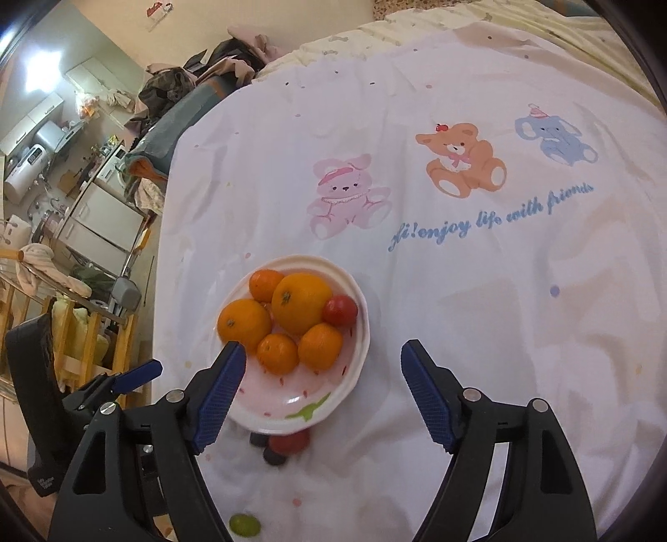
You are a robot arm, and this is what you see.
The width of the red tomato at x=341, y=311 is 1 inch.
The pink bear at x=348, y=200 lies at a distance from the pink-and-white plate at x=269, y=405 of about 10 inches.
